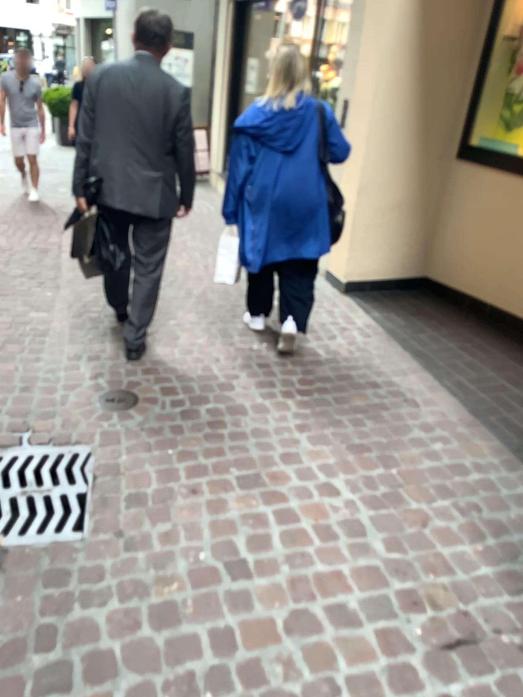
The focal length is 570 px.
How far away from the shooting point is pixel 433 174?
13.9 ft

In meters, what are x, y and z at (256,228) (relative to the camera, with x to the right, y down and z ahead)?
(-0.02, -0.59, 3.02)

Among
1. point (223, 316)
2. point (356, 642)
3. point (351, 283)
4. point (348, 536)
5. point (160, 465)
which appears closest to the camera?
point (356, 642)

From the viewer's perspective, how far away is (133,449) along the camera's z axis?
7.58 feet

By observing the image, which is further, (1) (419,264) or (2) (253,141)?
(1) (419,264)

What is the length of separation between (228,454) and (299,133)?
1599 millimetres

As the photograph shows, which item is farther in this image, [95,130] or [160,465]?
[95,130]

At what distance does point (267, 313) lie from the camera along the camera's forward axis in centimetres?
355

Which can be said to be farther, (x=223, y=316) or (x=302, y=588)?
(x=223, y=316)

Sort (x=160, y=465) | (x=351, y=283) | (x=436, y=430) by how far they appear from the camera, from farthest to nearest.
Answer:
(x=351, y=283), (x=436, y=430), (x=160, y=465)

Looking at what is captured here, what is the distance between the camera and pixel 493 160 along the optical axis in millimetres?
3820

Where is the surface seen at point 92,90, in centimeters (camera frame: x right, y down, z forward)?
(-78, -116, 265)

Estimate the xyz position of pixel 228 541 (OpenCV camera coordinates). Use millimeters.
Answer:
(-103, 653, 1864)

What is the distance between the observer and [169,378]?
2.88m

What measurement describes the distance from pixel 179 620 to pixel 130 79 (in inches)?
88.6

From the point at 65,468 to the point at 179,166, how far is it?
4.98 feet

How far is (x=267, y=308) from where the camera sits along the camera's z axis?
3533 millimetres

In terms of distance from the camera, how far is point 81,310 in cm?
368

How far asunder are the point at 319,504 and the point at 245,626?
23.4 inches

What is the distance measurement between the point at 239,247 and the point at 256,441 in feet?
3.70

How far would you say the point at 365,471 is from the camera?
2.28 metres

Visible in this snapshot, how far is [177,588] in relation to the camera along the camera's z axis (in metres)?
1.67

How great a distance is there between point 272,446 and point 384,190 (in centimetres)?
249
